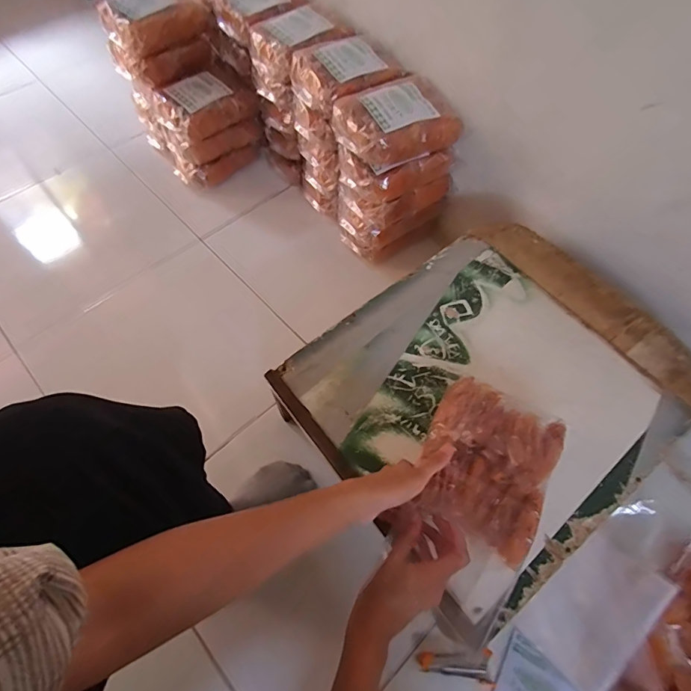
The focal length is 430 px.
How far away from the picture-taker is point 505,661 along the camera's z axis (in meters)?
0.568

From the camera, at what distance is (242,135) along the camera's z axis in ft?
3.100

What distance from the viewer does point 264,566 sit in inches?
12.92

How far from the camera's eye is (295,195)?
3.189 feet

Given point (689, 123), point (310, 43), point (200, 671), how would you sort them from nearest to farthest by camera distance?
1. point (689, 123)
2. point (200, 671)
3. point (310, 43)

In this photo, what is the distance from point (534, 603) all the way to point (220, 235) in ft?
2.842

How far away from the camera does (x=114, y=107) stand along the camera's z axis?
138.0cm

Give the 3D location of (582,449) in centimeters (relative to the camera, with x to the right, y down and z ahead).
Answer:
(29.0, 12.8, 53.0)

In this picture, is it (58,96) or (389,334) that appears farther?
(58,96)

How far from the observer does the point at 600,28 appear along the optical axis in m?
0.459

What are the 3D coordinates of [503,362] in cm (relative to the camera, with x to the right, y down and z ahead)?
(21.7, 2.3, 59.2)

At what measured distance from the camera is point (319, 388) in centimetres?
57.7

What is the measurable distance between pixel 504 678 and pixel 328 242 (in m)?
0.789

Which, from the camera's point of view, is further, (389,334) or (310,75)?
(310,75)

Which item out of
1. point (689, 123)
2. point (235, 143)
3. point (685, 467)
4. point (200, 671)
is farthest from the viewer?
point (235, 143)

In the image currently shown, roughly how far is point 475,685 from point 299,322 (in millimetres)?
679

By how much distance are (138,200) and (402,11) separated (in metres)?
0.712

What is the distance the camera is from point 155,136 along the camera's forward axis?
101.3cm

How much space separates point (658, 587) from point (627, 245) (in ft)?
1.494

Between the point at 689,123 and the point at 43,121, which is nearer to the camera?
the point at 689,123

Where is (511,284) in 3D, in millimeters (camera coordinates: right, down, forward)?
(245, -90, 639)

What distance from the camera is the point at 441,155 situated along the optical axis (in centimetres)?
72.7

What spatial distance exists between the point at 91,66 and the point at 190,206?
0.683 metres
